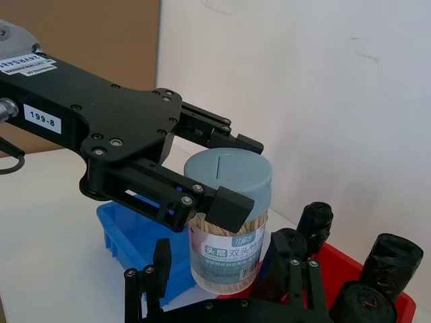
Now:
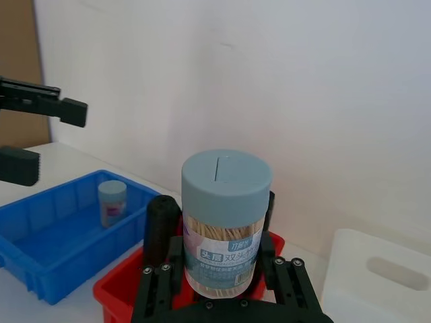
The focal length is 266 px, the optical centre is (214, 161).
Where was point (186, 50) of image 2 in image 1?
[314, 61]
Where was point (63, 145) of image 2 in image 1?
hidden
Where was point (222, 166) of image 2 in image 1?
moved
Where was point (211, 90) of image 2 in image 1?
[337, 108]
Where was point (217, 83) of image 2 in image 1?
[347, 101]
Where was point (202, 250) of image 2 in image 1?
moved
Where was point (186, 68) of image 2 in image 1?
[311, 81]
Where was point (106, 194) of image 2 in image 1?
hidden
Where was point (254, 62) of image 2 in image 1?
[404, 83]
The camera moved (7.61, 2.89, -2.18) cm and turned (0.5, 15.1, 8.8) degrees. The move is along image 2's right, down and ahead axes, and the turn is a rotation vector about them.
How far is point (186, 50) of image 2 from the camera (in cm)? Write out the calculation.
Match in image 1: (314, 61)
Lens distortion: small
With the camera's turn undone = (314, 61) rotated by (-0.5, -15.1, -8.8) degrees = (225, 61)
Disparity in x = 225 − 186 = 39 px
Pixels from centre = 225 − 214 = 11 px
Depth = (focal length × move right − pixels from centre × move ahead) / disparity = (266 × 7.61 − 11 × (-2.18)) / 39 = (2024.26 − (-23.98)) / 39 = 2048.24 / 39 = 52.5 cm
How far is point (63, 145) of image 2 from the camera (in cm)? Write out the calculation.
Match in image 1: hidden, so can't triangulate
Depth ≈ 80.2 cm
